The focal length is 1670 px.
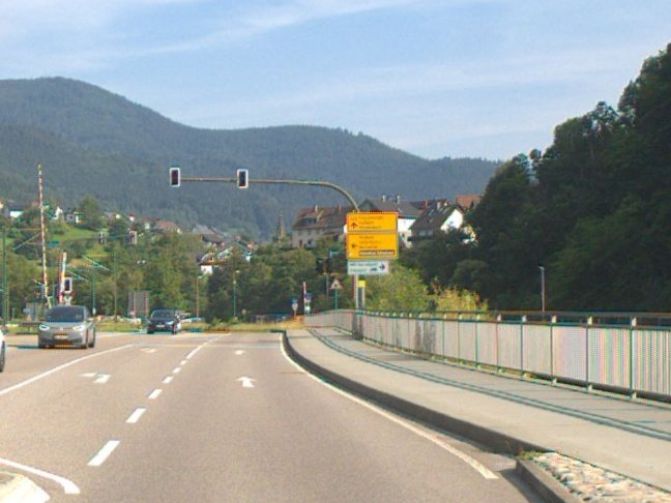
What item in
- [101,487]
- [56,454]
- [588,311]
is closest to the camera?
[101,487]

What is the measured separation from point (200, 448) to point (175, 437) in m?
1.44

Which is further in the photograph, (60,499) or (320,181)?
(320,181)

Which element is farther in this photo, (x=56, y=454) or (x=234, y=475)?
(x=56, y=454)

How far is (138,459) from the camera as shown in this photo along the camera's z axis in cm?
1657

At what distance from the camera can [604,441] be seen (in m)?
17.4

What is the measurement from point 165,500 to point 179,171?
60995 mm

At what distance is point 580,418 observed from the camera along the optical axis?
20.5 meters

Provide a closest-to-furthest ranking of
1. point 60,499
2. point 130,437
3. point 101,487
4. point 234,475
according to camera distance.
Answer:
point 60,499
point 101,487
point 234,475
point 130,437

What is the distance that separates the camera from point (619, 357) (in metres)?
25.5

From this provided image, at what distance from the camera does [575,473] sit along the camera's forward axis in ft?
47.3

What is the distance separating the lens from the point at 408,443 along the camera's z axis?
19315 millimetres

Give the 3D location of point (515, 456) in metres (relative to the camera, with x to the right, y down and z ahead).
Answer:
(1.85, 2.03, 17.53)

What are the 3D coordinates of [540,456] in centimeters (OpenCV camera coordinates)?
(193, 186, 1608)

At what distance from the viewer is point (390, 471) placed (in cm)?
1591

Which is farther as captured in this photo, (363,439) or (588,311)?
(588,311)

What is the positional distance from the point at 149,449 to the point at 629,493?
636 centimetres

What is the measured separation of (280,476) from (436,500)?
7.17 ft

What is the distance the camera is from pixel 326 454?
1754cm

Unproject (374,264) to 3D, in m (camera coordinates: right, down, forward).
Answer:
(1.67, 0.53, 73.51)

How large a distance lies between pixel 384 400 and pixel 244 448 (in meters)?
10.3

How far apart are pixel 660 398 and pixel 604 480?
10.4 m

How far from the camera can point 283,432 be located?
20.5m
